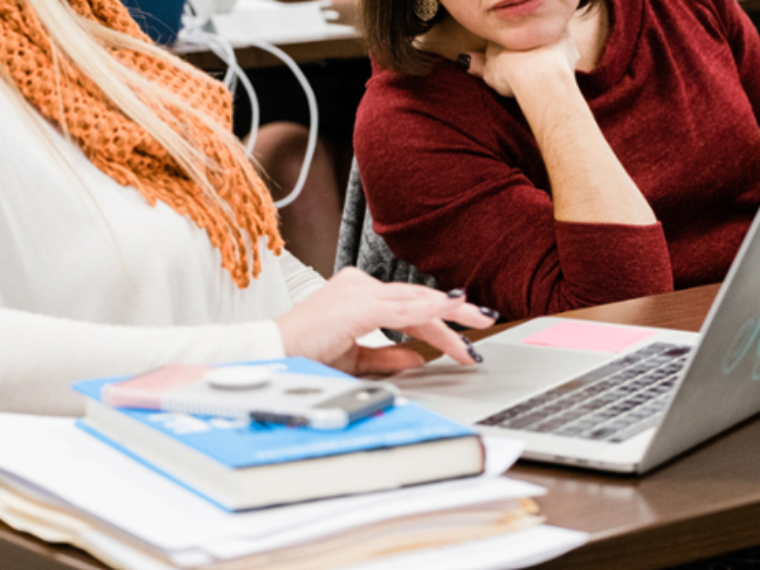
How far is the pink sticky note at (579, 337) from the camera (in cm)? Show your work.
Edge pixels: (521, 342), (654, 331)
Real span ≈ 9.6 cm
Apparent span = √((654 - 521)² + (342 - 331)²) = 133 px
Focal length ≈ 3540 px
Depth = focal length × real span / apparent span = 3540 × 9.6 / 133 = 255.5 cm
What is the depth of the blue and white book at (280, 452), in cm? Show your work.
Edge pixels: (75, 385), (483, 465)
Real span ≈ 25.1 cm
Apparent span = √((483 - 75)² + (465 - 385)²) = 416 px
Depth = focal length × real span / apparent span = 3540 × 25.1 / 416 = 213.6 cm
